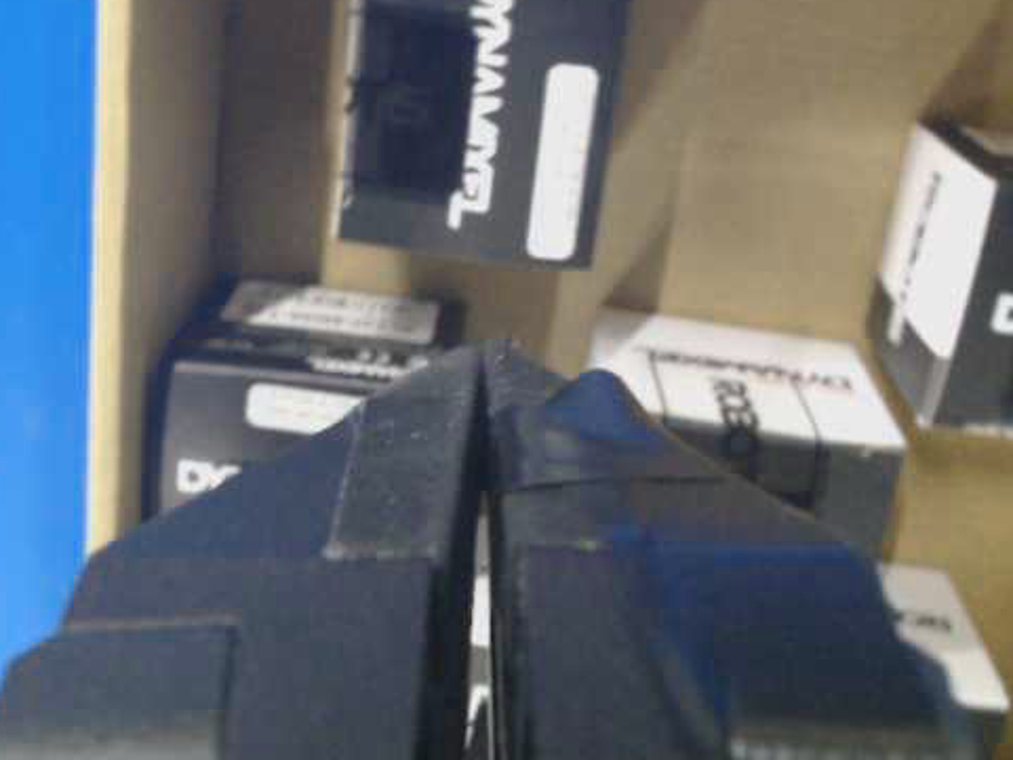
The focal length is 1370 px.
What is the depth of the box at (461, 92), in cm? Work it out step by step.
True span ≈ 4.6 cm
Edges: (352, 81), (611, 109)
Span in the image = √((611 - 352)² + (109 - 81)²) = 261 px
Depth = focal length × true span / span in the image = 1370 × 4.6 / 261 = 24.1 cm
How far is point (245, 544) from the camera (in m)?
0.091
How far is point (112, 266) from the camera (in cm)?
23.9
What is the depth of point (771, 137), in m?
0.288
